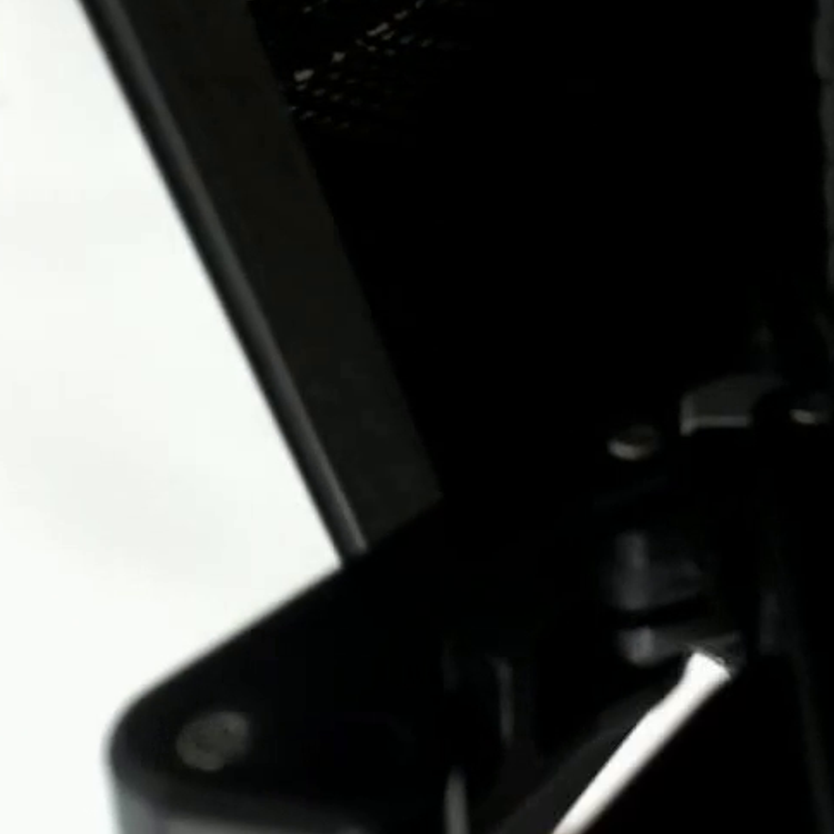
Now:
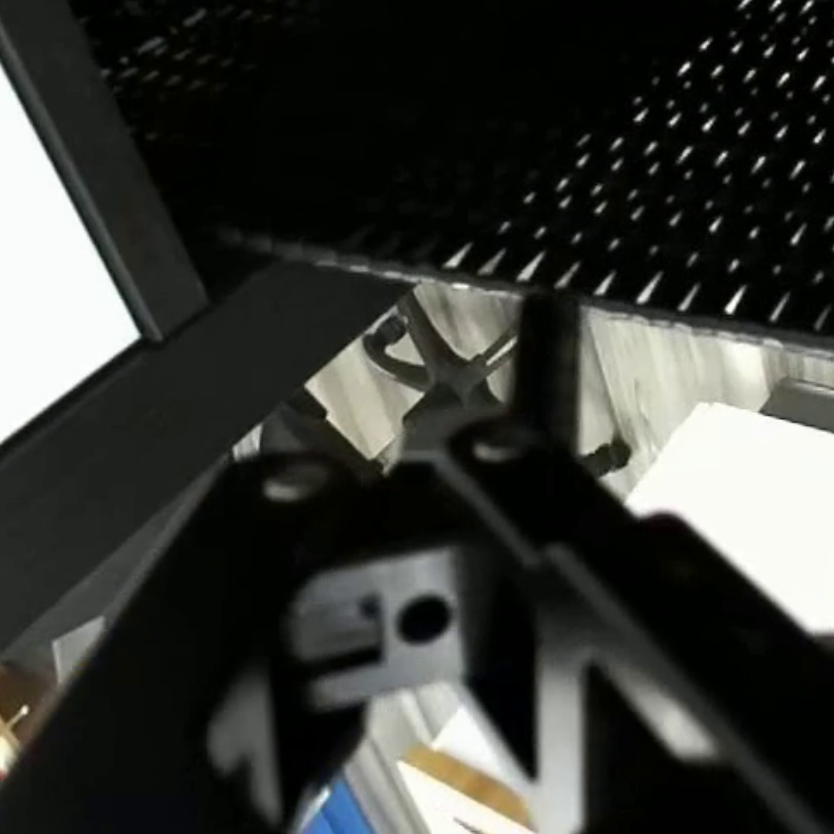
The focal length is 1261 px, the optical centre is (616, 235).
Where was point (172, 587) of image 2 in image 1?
on the gripper
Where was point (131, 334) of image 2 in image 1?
hidden
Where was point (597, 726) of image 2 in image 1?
on the gripper
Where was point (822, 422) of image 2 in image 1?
out of view
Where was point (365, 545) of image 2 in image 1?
on the gripper
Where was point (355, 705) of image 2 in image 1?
on the gripper
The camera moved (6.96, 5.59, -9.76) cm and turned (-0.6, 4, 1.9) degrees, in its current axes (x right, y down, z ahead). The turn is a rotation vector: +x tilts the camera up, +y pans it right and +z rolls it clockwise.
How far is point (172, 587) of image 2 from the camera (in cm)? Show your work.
In image 1: it moves with the camera, so can't triangulate
Estimated depth: about 9.9 cm
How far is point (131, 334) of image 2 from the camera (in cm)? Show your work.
In image 1: hidden, so can't triangulate
Estimated depth: about 30.6 cm
